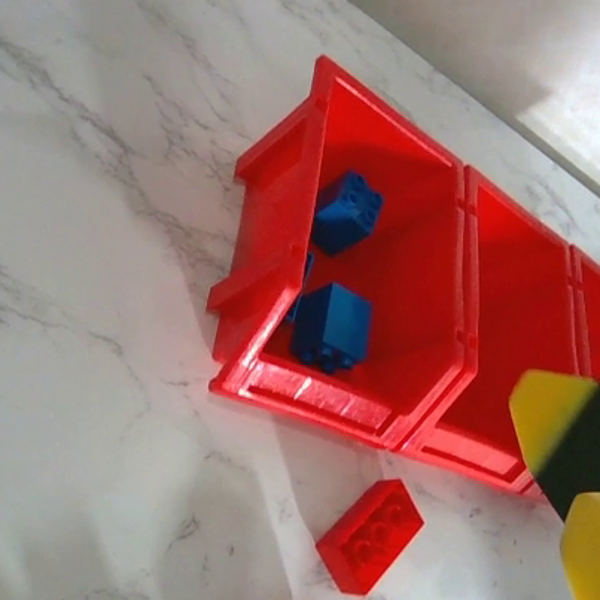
Lining up the fingers on the red lego @ [377, 527] means moving them 2.3 inches to the right and 7.1 inches down.
The lateral offset of the blue lego @ [334, 317] from the gripper fingertips is 1.3 inches to the right.
Along the gripper's pointing direction, the red lego @ [377, 527] lies ahead of the fingertips by 6.5 inches.
